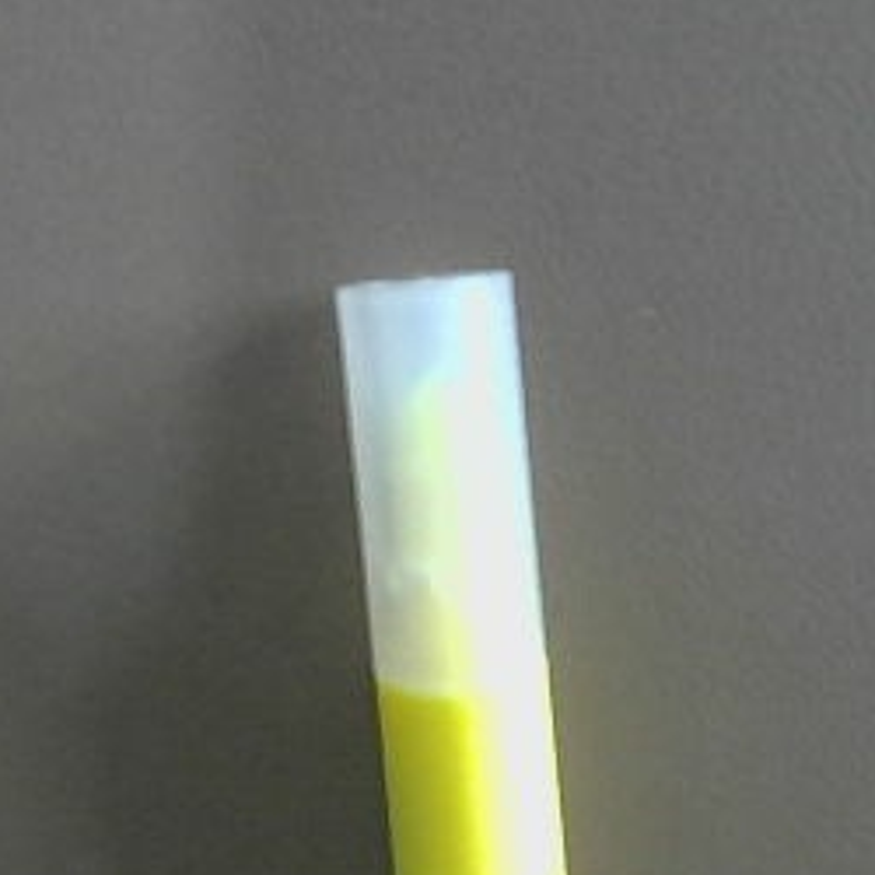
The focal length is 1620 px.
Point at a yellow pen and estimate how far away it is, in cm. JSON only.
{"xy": [428, 344], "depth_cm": 14.2}
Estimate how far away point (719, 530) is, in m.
0.15
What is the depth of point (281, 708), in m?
0.15
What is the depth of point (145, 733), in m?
0.15
